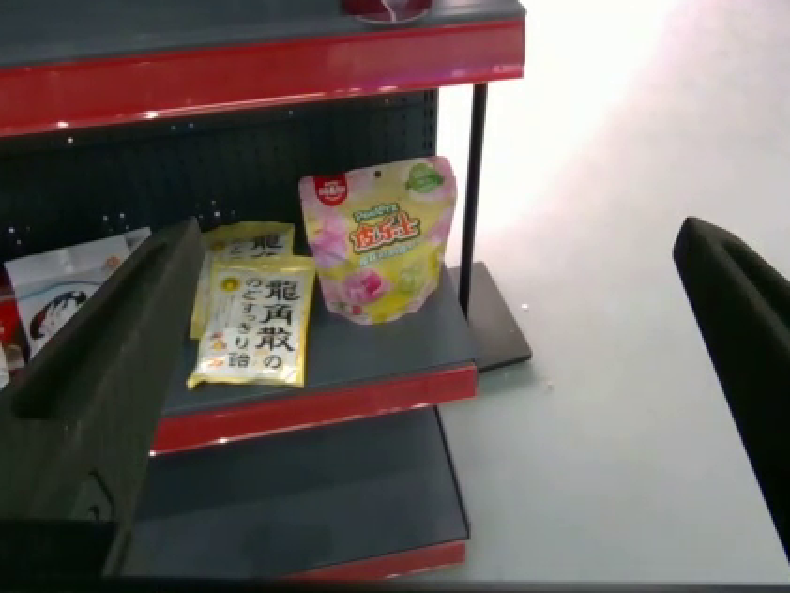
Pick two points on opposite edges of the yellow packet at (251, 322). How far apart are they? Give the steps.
Physical span ≈ 12.2 cm
Endpoints: (207, 318), (306, 328)
Apparent span = √((306 - 207)² + (328 - 318)²) = 100 px
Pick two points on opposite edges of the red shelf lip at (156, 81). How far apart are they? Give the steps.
Physical span ≈ 4.1 cm
Endpoints: (154, 54), (160, 120)
Apparent span = √((160 - 154)² + (120 - 54)²) = 66 px
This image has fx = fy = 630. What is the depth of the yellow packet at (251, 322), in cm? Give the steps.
Distance = focal length · physical span / apparent span = 630 · 12.2 / 100 = 76.9 cm
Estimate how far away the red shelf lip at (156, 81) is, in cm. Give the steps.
Distance = focal length · physical span / apparent span = 630 · 4.1 / 66 = 39.1 cm
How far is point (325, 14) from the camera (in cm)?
43.6
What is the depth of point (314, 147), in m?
0.872
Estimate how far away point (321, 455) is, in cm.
113.8
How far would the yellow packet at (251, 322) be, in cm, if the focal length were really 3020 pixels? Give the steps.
Distance = focal length · physical span / apparent span = 3020 · 12.2 / 100 = 368.4 cm
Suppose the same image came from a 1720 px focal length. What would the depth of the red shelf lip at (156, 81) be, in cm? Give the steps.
Distance = focal length · physical span / apparent span = 1720 · 4.1 / 66 = 106.8 cm
